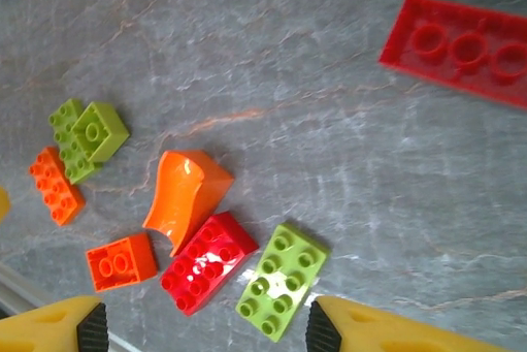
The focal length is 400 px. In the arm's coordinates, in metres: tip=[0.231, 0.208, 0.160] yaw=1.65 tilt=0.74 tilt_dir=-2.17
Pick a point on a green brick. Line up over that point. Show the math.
Green brick: at (294, 258)
Going straight down, the gripper lands at: (365, 227)
Offset right in the picture ≈ -0.036 m
Offset up in the picture ≈ -0.019 m
Picture right, in the arm's axes = (cos(yaw), sin(yaw)) = (cos(1.65), sin(1.65)) = (-0.079, 0.997)
Picture up, in the arm's axes = (-sin(yaw), cos(yaw)) = (-0.997, -0.079)
Move = offset right × picture right + offset up × picture up = -0.036 × (-0.079, 0.997) + (-0.019) × (-0.997, -0.079) = (0.022, -0.034) m
New position = tip + move = (0.231, 0.208) + (0.022, -0.034) = (0.253, 0.174) m
Length of the move = √(0.022² + (-0.034)²) = 0.040 m
Already lined up (within 0.02 m)? 0.040 ≥ 0.02, so no
